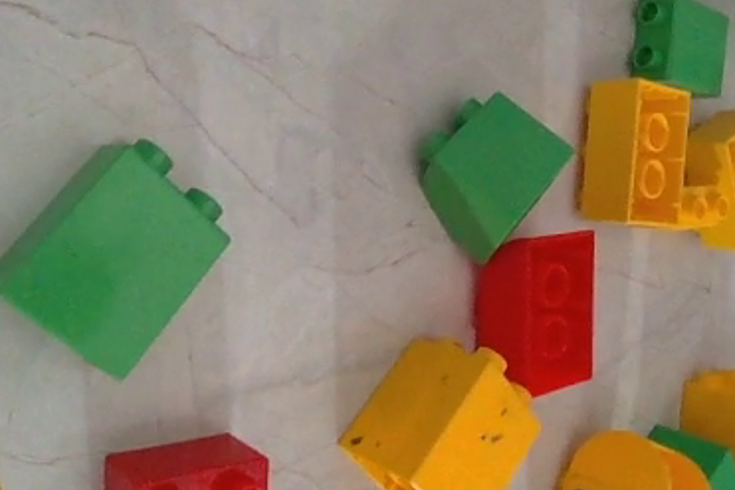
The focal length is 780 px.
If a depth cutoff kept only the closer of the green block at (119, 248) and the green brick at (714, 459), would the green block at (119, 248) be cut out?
no
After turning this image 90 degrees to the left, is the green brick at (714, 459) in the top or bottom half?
top
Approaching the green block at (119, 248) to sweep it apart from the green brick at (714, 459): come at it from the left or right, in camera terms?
right
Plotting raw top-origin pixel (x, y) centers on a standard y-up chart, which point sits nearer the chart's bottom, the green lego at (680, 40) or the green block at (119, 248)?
the green lego
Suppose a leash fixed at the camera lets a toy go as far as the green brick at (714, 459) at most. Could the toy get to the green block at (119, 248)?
yes
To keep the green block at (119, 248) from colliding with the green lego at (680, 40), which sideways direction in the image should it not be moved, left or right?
right
